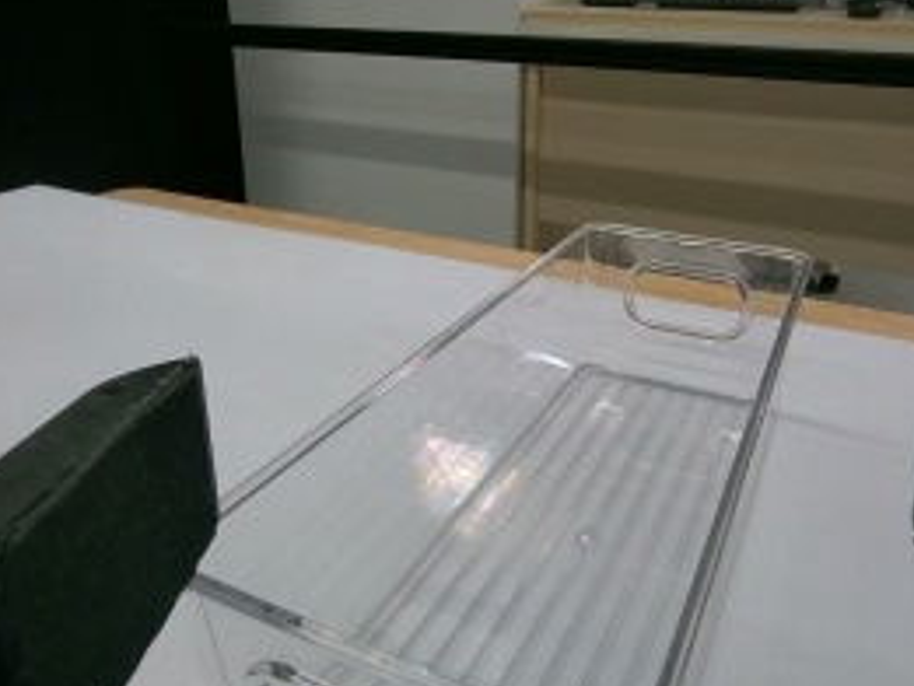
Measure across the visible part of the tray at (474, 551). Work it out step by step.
Real span ~ 10.0 cm
Edges: (296, 445), (729, 558)
Apparent span = sqrt((729 - 296)**2 + (558 - 445)**2) = 448 px
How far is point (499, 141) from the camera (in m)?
1.59
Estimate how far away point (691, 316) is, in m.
0.43
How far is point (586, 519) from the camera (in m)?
0.27
